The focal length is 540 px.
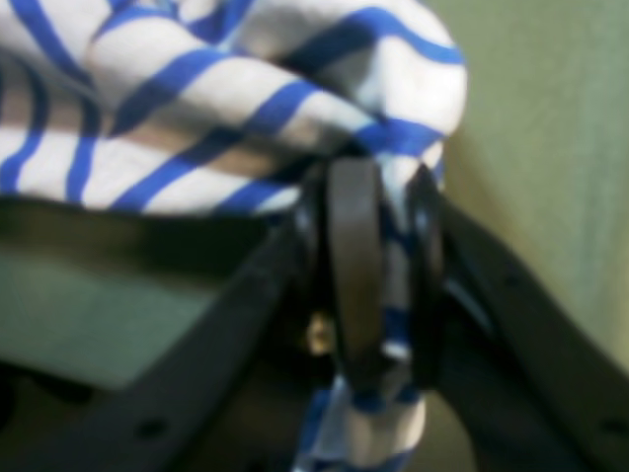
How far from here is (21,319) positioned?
0.566 feet

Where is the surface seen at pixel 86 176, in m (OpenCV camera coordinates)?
(-0.056, -0.015, 0.143)

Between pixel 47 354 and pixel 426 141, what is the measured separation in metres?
0.129

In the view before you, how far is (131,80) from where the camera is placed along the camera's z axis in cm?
13.0

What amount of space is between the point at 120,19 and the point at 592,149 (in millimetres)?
119

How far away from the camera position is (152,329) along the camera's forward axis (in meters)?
0.162

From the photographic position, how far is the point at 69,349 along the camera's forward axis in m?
0.169

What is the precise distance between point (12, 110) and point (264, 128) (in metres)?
0.072

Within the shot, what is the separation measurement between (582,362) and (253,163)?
0.089 m

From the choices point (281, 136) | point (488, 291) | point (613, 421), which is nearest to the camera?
point (613, 421)

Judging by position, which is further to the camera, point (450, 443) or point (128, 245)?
point (128, 245)

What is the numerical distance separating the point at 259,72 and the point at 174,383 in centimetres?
7.7

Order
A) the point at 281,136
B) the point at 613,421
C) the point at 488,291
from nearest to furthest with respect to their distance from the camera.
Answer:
the point at 613,421, the point at 488,291, the point at 281,136

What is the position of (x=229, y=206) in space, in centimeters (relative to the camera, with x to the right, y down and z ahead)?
(-2.0, -0.7, 13.3)

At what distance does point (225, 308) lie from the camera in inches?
3.20

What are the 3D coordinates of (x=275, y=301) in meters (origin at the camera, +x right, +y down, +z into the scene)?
(-0.005, 0.010, 0.081)

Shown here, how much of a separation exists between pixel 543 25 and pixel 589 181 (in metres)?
0.042

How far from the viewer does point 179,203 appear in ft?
0.447

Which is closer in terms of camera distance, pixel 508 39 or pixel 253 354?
pixel 253 354

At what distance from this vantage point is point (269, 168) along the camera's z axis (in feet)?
0.428

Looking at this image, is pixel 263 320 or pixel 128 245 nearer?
pixel 263 320

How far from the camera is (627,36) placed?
0.129 metres

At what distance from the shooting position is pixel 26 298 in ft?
0.564
